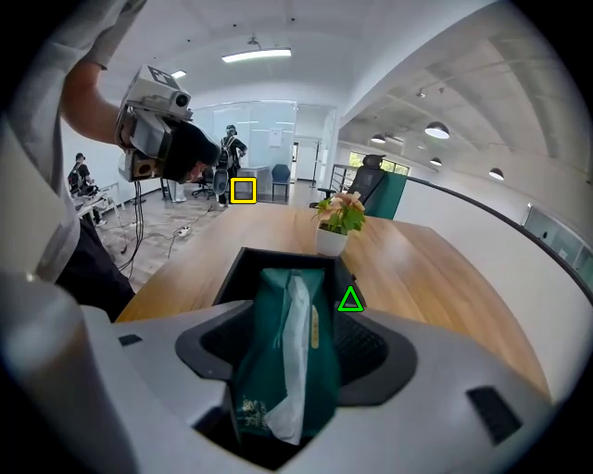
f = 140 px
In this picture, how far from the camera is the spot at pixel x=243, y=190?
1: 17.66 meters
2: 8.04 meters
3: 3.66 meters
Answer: 3
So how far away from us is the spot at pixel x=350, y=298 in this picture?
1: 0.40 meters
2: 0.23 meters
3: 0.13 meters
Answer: 3
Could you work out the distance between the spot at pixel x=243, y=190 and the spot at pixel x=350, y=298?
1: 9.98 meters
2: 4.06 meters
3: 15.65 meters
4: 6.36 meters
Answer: 2
